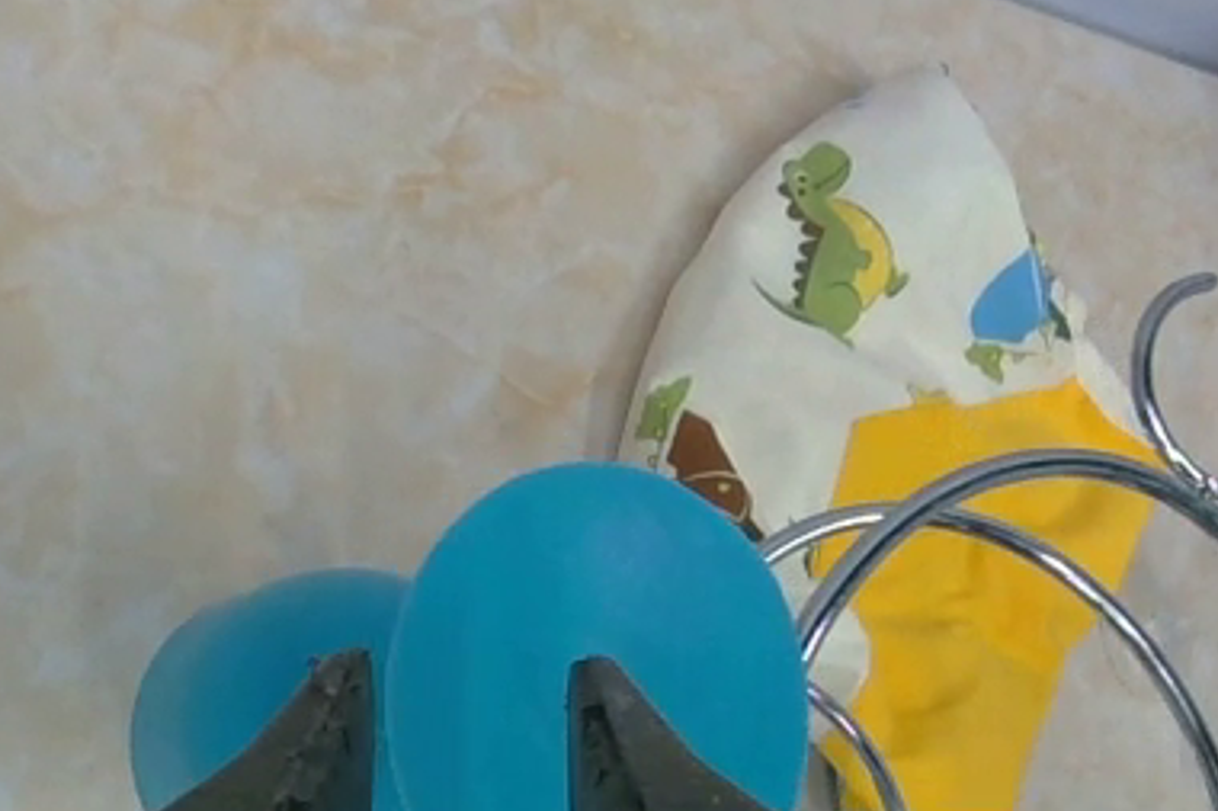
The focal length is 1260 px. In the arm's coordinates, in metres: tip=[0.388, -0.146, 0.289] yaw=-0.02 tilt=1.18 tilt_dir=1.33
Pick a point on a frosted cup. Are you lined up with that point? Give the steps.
Frosted cup: pixel (581, 559)
Spot straight below the gripper: (80, 785)
Error right in the image ≈ 0.032 m
Error up in the image ≈ 0.025 m
Image right, in the arm's axes = (cos(yaw), sin(yaw)) = (cos(-0.02), sin(-0.02)) = (1.000, -0.020)
Image up, in the arm's axes = (-sin(yaw), cos(yaw)) = (0.020, 1.000)
Move = error right × image right + error up × image up = 0.032 × (1.000, -0.020) + 0.025 × (0.020, 1.000) = (0.033, 0.024) m
Target = tip + move = (0.388, -0.146) + (0.033, 0.024) = (0.421, -0.122) m
Length of the move = √(0.033² + 0.024²) = 0.041 m
Lined up (within 0.02 m)? 0.041 ≥ 0.02, so no
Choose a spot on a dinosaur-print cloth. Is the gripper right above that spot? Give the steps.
Dinosaur-print cloth: pixel (873, 331)
Spot straight below the gripper: (80, 785)
Error right in the image ≈ 0.295 m
Error up in the image ≈ 0.188 m
Image right, in the arm's axes = (cos(yaw), sin(yaw)) = (cos(-0.02), sin(-0.02)) = (1.000, -0.020)
Image up, in the arm's axes = (-sin(yaw), cos(yaw)) = (0.020, 1.000)
Move = error right × image right + error up × image up = 0.295 × (1.000, -0.020) + 0.188 × (0.020, 1.000) = (0.299, 0.182) m
Target = tip + move = (0.388, -0.146) + (0.299, 0.182) = (0.687, 0.036) m
Length of the move = √(0.299² + 0.182²) = 0.350 m
Lined up (within 0.02 m)? 0.350 ≥ 0.02, so no
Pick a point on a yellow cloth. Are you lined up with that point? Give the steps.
Yellow cloth: pixel (972, 629)
Spot straight below the gripper: (80, 785)
Error right in the image ≈ 0.350 m
Error up in the image ≈ 0.070 m
Image right, in the arm's axes = (cos(yaw), sin(yaw)) = (cos(-0.02), sin(-0.02)) = (1.000, -0.020)
Image up, in the arm's axes = (-sin(yaw), cos(yaw)) = (0.020, 1.000)
Move = error right × image right + error up × image up = 0.350 × (1.000, -0.020) + 0.070 × (0.020, 1.000) = (0.351, 0.063) m
Target = tip + move = (0.388, -0.146) + (0.351, 0.063) = (0.739, -0.083) m
Length of the move = √(0.351² + 0.063²) = 0.357 m
Lined up (within 0.02 m)? 0.357 ≥ 0.02, so no
